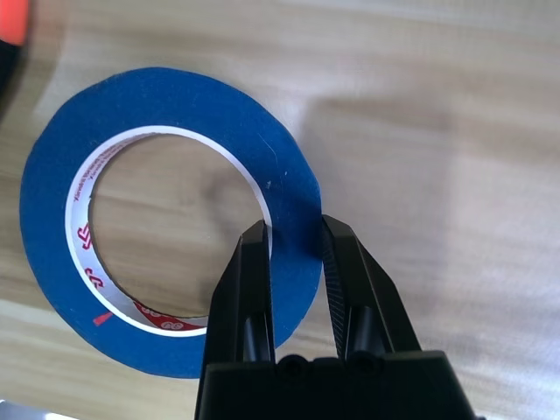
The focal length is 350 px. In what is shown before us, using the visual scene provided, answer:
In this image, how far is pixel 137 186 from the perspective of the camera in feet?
0.53

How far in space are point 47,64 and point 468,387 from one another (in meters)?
0.24

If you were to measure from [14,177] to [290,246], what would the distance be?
13.7cm

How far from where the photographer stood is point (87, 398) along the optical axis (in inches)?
7.31

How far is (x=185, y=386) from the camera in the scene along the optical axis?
6.91 inches

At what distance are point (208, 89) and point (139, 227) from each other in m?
0.07

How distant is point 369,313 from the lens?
0.275 feet

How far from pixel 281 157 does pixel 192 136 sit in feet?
0.13

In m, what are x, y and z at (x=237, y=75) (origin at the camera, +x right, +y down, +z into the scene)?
(-0.016, -0.055, 0.141)

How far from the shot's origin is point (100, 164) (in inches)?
6.09

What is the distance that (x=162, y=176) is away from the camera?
15.7 centimetres

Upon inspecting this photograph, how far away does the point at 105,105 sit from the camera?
0.14 metres

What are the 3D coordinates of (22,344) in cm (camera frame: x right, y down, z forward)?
(-13.7, 7.3, 18.4)

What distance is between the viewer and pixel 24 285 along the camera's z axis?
175 mm

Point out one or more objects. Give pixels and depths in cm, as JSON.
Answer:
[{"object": "blue tape roll", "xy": [166, 114], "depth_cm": 14.1}]
